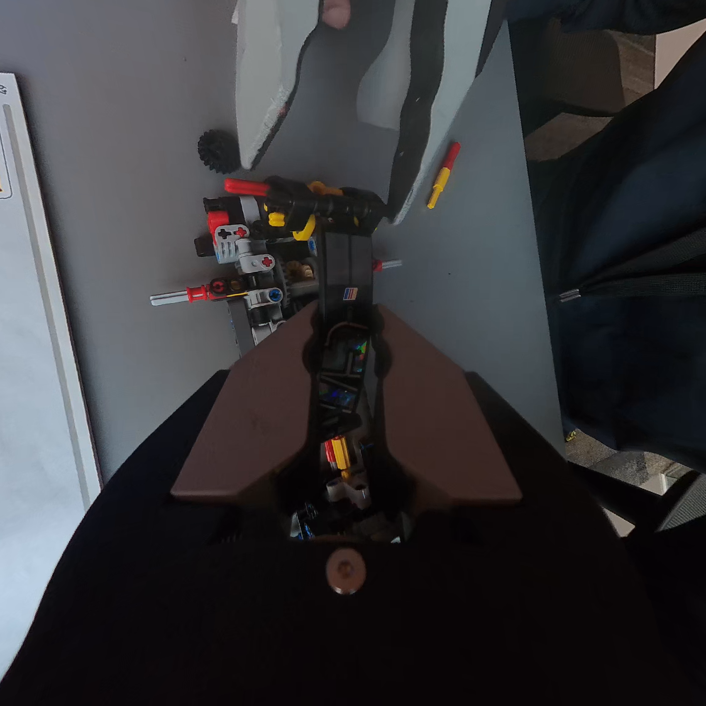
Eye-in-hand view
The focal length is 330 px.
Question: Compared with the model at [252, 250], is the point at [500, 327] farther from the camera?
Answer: Yes

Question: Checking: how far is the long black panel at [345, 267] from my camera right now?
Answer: ~4.9 inches

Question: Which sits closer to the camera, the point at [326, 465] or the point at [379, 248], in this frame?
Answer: The point at [326, 465]

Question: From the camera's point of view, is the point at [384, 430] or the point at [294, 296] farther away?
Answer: The point at [294, 296]

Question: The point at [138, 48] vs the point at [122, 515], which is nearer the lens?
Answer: The point at [122, 515]

